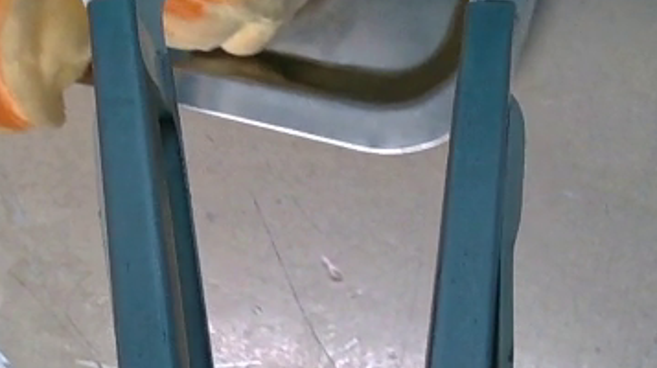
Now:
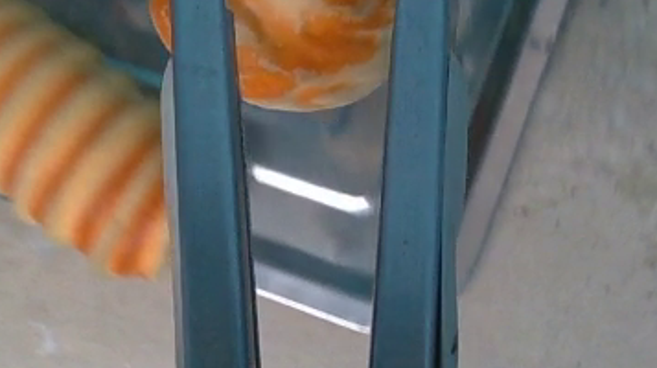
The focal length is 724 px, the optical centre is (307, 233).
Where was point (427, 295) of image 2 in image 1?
moved
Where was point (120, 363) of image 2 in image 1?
[98, 230]
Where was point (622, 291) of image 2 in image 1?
out of view
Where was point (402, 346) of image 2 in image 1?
moved
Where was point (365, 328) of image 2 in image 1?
[383, 149]
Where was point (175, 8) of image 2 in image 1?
moved
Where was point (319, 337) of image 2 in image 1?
[325, 169]
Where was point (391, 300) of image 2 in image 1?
moved
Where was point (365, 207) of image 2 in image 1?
out of view
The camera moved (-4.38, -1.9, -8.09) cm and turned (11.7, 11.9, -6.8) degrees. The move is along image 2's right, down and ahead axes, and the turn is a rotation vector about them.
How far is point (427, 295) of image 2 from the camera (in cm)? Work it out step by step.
Same point in image 1: it moved, so can't triangulate
Estimated depth ~ 8.0 cm
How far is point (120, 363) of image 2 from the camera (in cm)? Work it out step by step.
Same point in image 1: (98, 230)
Lens distortion: small
With the camera's turn undone = (98, 230) rotated by (-11.7, -11.9, 6.8) degrees = (-91, 349)
Shift in x = -91 - 120 = -211 px
Pixels from centre = -91 - 307 = -398 px
Depth = (focal length * move right - pixels from centre * move ahead) / shift = (724 * (-4.38) - (-398) * (-8.09)) / (-211) = (-3171.12 - 3219.82) / (-211) = -6390.94 / (-211) = 30.3 cm
